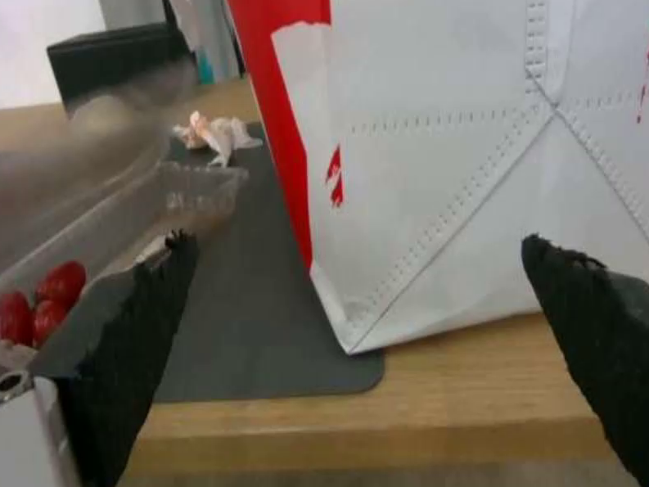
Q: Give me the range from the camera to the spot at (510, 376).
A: 21.4 centimetres, roughly.
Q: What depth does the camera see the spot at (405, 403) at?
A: Roughly 21.1 centimetres from the viewpoint.
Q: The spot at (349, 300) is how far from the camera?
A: The camera is 22.2 centimetres from the spot at (349, 300).
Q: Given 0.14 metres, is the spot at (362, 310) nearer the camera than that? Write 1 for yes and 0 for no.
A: 0
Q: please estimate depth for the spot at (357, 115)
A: That's 18.9 centimetres.
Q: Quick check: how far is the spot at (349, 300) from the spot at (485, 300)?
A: It comes to 7.5 centimetres.
